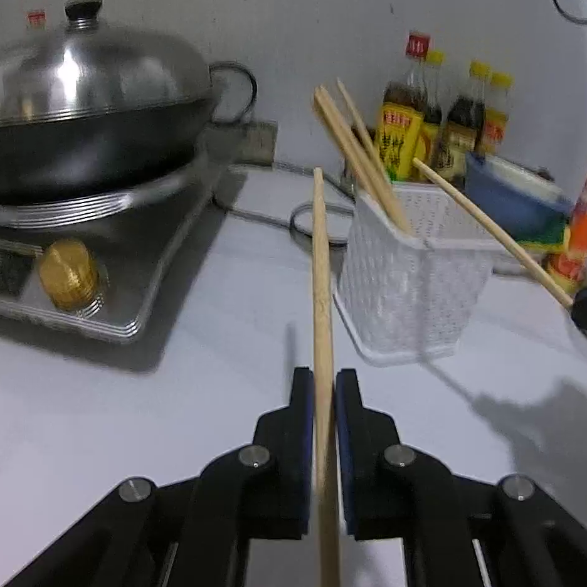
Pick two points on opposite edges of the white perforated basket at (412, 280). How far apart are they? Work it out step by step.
Physical size ~ 12.0 cm
Edges: (343, 260), (480, 293)
Size in the image = sqrt((480 - 343)**2 + (293 - 260)**2) = 141 px
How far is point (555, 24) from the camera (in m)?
0.470
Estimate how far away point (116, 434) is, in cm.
21.8
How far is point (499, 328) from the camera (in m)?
0.373
